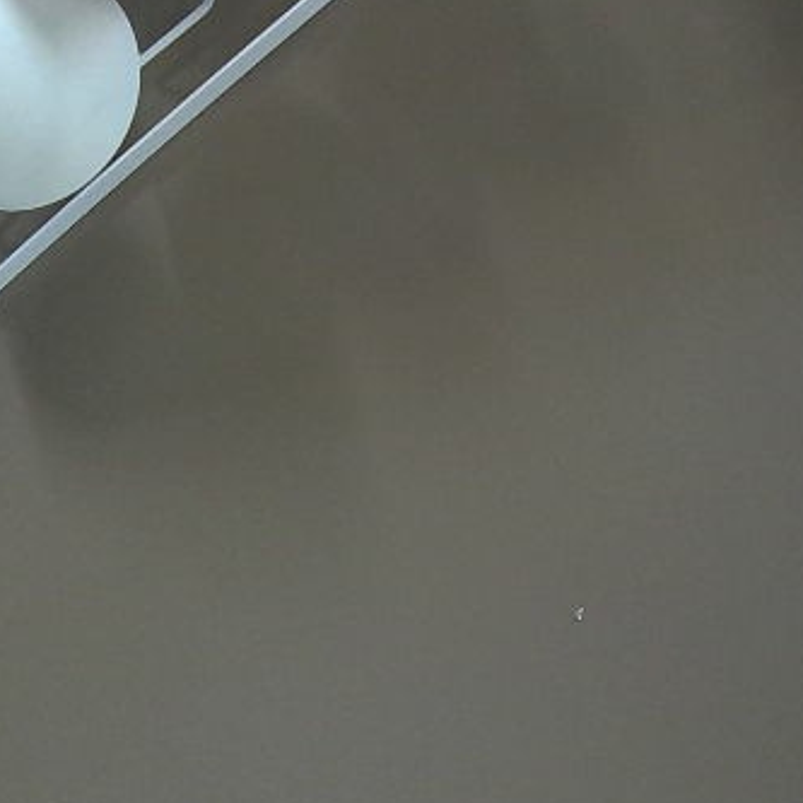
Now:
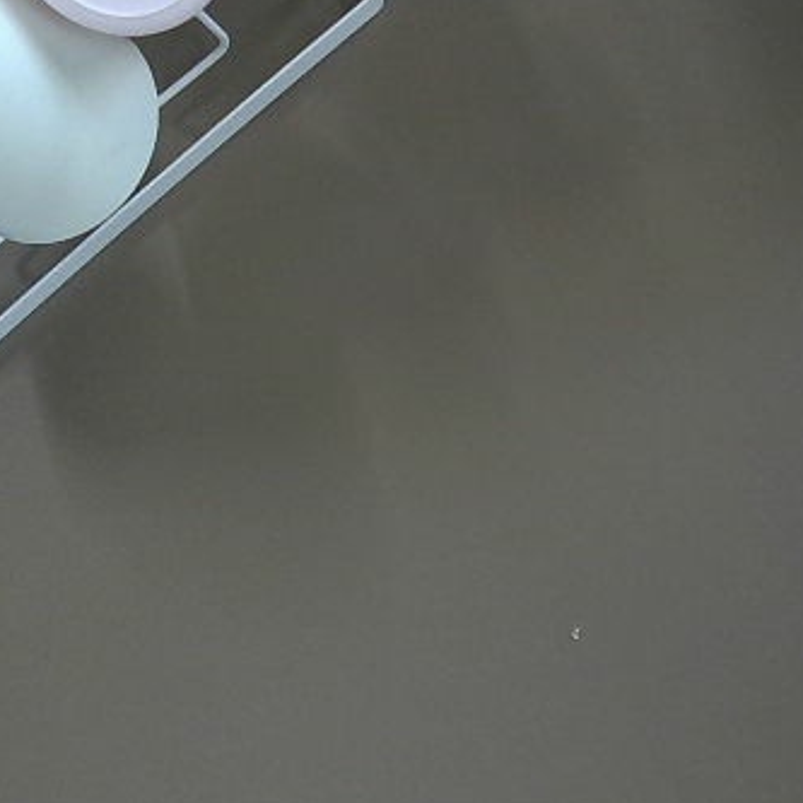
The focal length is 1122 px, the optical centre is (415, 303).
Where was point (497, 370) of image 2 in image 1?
[497, 342]
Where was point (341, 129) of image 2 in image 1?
[332, 90]
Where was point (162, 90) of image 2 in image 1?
[144, 49]
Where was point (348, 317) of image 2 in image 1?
[340, 287]
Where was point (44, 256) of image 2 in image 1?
[22, 224]
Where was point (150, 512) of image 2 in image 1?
[135, 491]
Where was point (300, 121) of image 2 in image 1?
[288, 82]
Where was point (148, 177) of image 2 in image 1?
[129, 140]
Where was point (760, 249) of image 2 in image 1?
[771, 215]
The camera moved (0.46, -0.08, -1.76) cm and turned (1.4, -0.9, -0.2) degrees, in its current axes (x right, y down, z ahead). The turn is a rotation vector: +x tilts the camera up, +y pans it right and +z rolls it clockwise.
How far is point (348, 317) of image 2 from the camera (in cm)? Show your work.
In image 1: (340, 287)
Lens distortion: small
Without the rotation = (340, 287) rotated by (-1.4, 0.9, 0.2) degrees = (358, 314)
Disparity in x = 358 - 348 = 10 px
Pixels from centre = 358 - 415 = -57 px
Depth = (focal length * move right - pixels from centre * move ahead) / disparity = (1122 * 0.46 - (-57) * (-1.76)) / 10 = (516.12 - 100.32) / 10 = 415.8 / 10 = 41.6 cm
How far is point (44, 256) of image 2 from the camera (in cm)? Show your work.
In image 1: (22, 224)
Lens distortion: small
Without the rotation = (22, 224) rotated by (-1.4, 0.9, 0.2) degrees = (42, 251)
Disparity in y = 251 - 256 = -5 px, too small to triangulate
Depth ~ 44.2 cm
